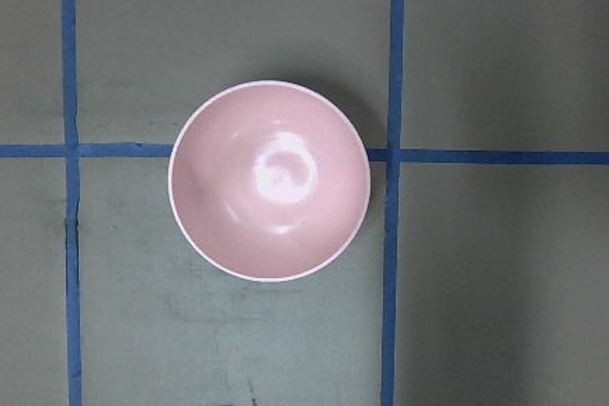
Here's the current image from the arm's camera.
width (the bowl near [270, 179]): 0.135 m.
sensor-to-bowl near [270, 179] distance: 0.481 m.
